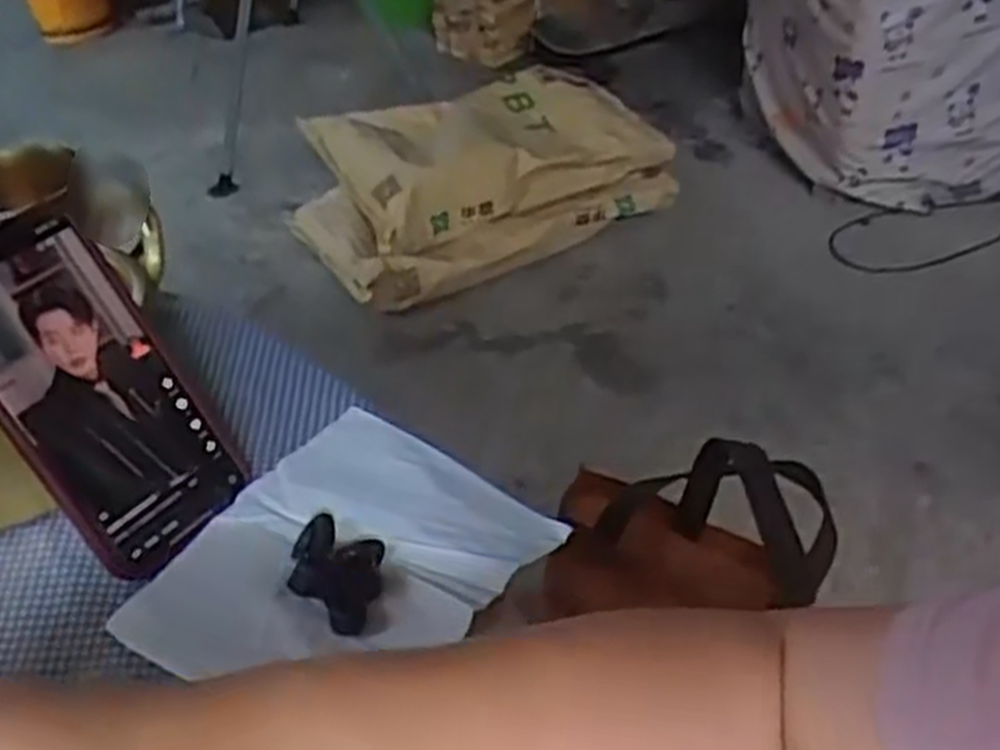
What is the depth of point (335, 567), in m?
0.43
